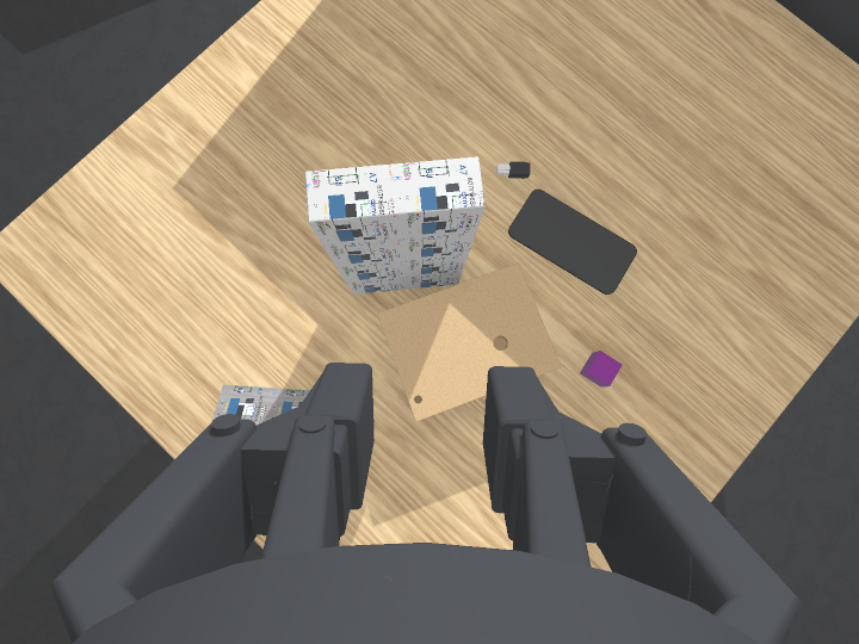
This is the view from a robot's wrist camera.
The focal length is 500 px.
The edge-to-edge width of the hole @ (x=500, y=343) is 0.6 inches.
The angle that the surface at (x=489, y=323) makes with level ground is 0 degrees.
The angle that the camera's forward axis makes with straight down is 9 degrees.
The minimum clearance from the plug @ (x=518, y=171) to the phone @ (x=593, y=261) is 0.8 inches.
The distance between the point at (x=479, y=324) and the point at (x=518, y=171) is 8.9 inches.
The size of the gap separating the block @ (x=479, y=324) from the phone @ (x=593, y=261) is 1.9 inches.
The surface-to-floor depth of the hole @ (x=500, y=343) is 0.3 inches.
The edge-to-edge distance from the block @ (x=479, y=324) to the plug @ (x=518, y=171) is 5.3 inches.
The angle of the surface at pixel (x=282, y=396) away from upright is 66 degrees.
